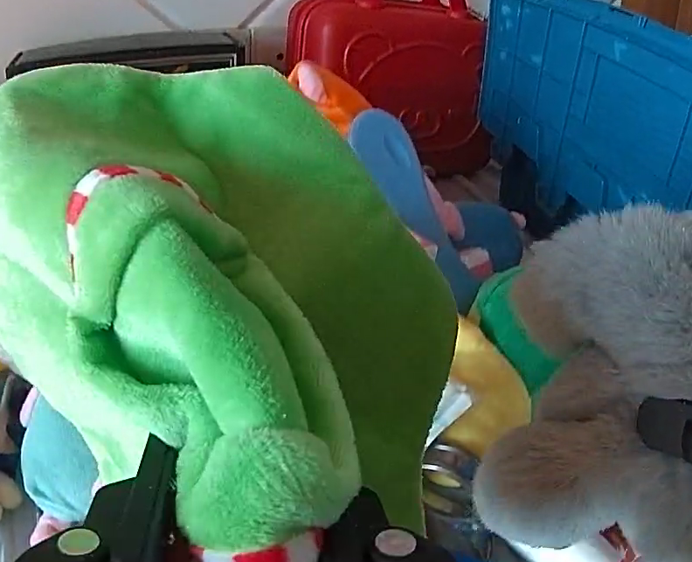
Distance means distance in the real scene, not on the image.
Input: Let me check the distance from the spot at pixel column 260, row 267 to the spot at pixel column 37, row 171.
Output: Just about 2.2 inches.
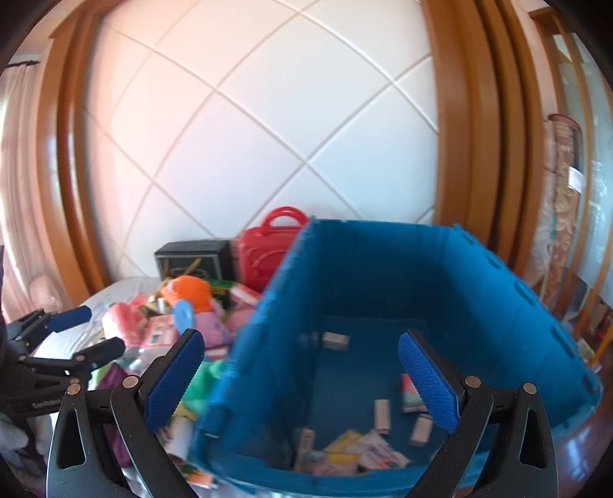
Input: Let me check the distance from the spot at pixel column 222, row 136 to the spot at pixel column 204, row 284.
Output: Just about 19.4 inches.
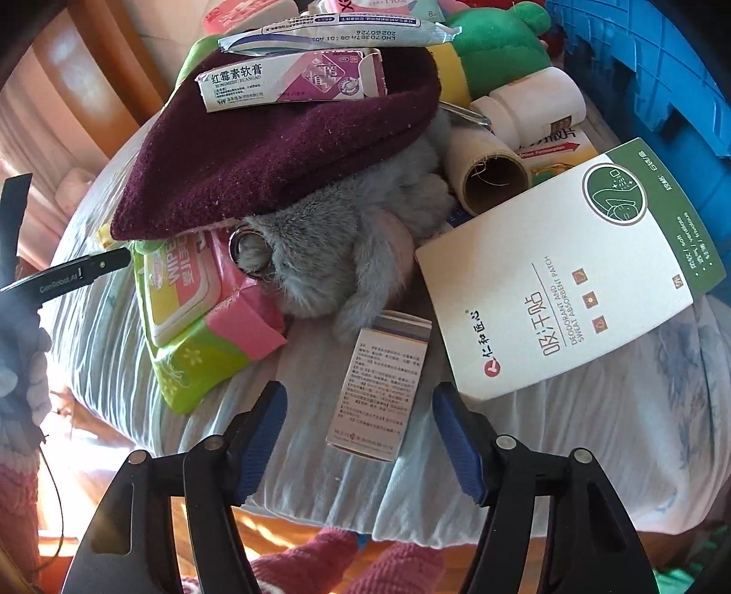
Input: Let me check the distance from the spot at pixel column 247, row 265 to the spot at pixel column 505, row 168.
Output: Just about 5.4 inches.
